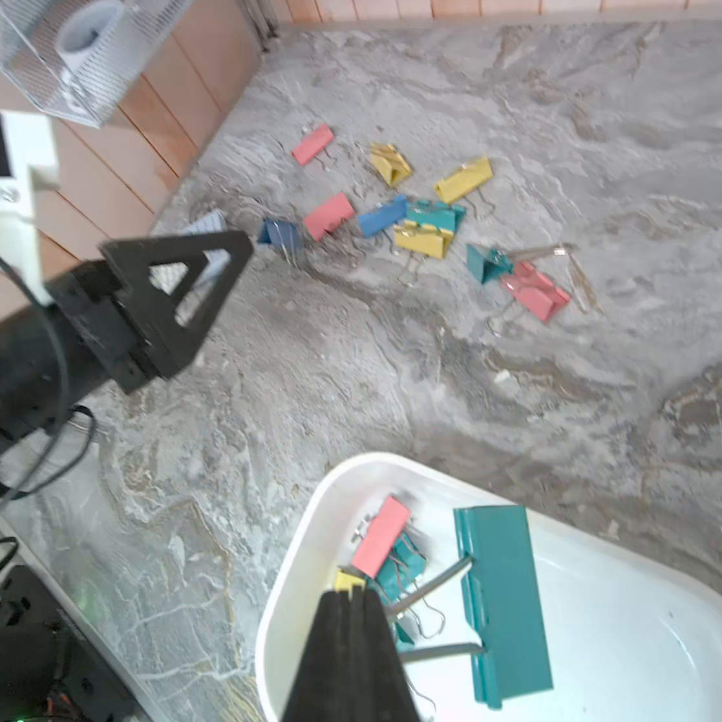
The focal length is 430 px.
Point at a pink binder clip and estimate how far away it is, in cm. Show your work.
Pixel: (336, 210)
Edges: (309, 231), (349, 201)
Size in the image = √((349 - 309)² + (231 - 201)²) = 50 px
True size ≈ 5.1 cm
Depth = focal length · true size / size in the image = 430 · 5.1 / 50 = 43.9 cm
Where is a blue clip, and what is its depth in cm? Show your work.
Pixel: (388, 212)
Edges: (360, 228), (407, 204)
Size in the image = √((407 - 360)² + (228 - 204)²) = 53 px
True size ≈ 5.2 cm
Depth = focal length · true size / size in the image = 430 · 5.2 / 53 = 42.2 cm
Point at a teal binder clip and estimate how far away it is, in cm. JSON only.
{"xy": [487, 261], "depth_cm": 38.1}
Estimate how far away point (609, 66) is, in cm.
42.4
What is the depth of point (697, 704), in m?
0.239
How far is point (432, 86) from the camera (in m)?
0.503
